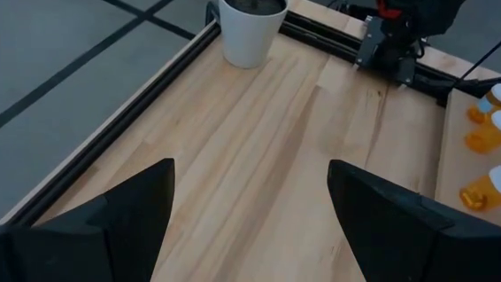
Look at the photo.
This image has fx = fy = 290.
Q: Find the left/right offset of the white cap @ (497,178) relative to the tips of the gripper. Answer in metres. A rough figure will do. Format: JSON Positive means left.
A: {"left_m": -0.35}
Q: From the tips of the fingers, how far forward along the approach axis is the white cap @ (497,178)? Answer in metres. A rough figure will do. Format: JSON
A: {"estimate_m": 0.24}
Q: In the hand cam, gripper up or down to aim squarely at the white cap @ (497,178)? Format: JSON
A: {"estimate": "down"}
